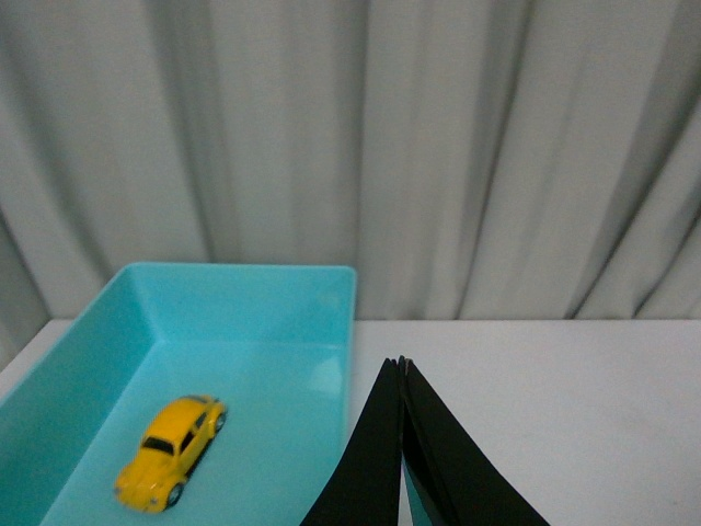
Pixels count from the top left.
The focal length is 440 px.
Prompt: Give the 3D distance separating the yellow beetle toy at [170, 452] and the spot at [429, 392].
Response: 32.7 cm

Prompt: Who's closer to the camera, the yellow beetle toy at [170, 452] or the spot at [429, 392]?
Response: the spot at [429, 392]

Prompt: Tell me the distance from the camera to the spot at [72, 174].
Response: 43.4 cm

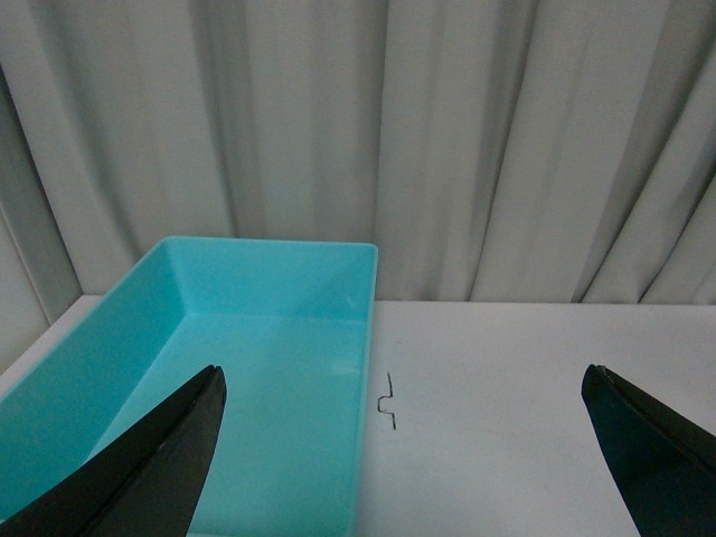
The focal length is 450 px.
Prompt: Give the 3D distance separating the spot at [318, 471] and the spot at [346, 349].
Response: 15.2 cm

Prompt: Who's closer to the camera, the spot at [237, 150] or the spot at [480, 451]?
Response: the spot at [480, 451]

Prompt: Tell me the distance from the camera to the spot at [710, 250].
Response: 52.7 cm

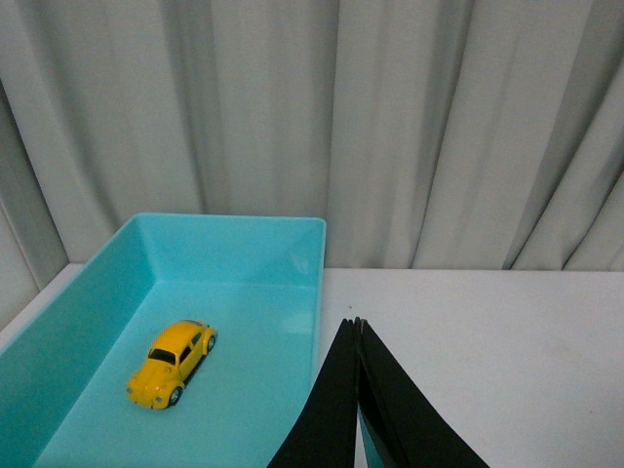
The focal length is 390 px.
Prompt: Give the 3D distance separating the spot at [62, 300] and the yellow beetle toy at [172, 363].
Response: 11.6 cm

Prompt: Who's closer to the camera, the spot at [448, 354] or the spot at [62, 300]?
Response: the spot at [62, 300]

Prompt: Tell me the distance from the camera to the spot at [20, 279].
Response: 49.5 cm

